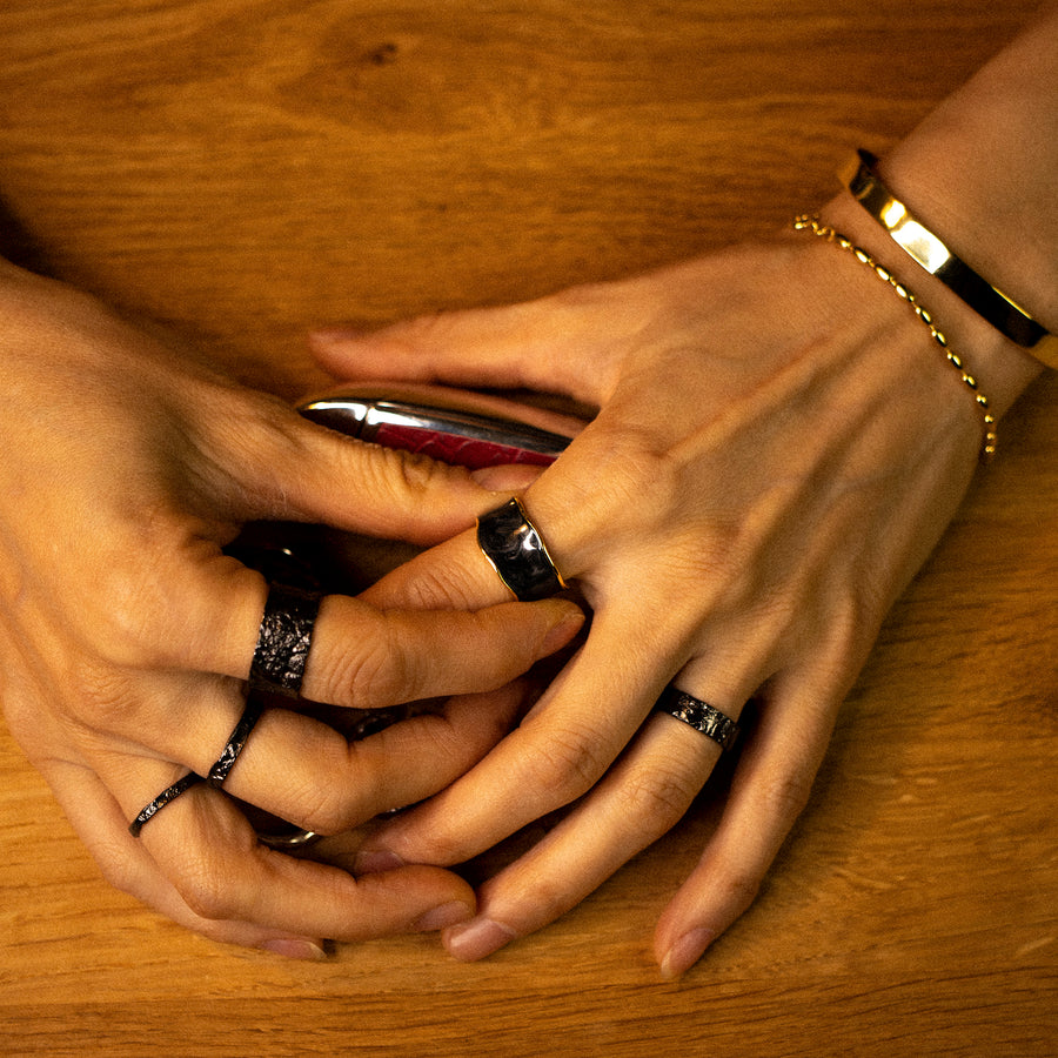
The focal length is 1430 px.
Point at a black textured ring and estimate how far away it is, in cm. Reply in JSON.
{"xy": [283, 641], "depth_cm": 26.2}
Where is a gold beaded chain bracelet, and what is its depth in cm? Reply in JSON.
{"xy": [918, 310], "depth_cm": 29.9}
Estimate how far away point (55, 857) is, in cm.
29.5
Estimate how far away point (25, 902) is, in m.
0.29
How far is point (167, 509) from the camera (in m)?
0.27
